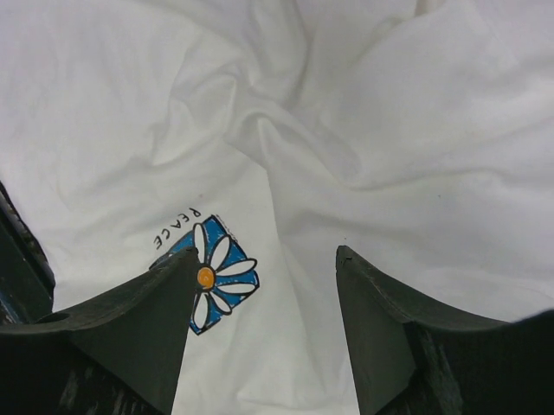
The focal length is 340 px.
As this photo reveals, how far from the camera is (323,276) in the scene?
0.744ft

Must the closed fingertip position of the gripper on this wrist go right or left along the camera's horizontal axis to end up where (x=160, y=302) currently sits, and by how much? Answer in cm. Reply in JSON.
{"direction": "left", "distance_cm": 3.0}

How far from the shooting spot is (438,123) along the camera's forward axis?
185 millimetres

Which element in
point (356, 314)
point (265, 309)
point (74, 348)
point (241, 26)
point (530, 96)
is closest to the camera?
point (74, 348)

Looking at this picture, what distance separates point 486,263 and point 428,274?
0.101 feet

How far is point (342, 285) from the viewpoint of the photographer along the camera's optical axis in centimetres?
13.3

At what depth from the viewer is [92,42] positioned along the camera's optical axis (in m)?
0.26

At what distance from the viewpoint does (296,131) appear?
20.9 cm

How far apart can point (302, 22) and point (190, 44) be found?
3.28 inches

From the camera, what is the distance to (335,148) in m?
0.20

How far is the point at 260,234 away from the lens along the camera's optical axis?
0.824 ft

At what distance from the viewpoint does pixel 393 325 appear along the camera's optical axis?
0.07 metres

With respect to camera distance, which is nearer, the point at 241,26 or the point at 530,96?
the point at 530,96

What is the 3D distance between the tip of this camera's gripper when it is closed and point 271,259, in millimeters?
103

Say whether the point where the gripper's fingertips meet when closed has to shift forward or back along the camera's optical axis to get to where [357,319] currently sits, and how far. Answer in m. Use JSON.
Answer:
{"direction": "back", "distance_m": 0.041}

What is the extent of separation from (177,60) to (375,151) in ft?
0.51

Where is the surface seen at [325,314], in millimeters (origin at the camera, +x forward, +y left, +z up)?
(230, -31, -71)

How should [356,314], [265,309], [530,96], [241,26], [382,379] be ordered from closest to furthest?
[382,379] < [356,314] < [530,96] < [241,26] < [265,309]

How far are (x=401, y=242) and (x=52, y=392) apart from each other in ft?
0.60

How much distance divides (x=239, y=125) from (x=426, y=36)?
0.407 feet

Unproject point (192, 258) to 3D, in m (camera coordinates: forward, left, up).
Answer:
(0.142, 0.036, -0.021)

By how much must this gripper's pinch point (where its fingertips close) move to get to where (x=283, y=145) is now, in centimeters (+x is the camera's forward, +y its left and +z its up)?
(7.2, -0.9, 6.1)

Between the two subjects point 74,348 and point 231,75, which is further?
point 231,75

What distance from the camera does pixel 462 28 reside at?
6.91 inches

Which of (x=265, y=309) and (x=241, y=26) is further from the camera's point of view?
(x=265, y=309)

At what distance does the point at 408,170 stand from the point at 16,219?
1.227 ft

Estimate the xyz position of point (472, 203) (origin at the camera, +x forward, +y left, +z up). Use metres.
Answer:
(0.189, -0.108, 0.003)
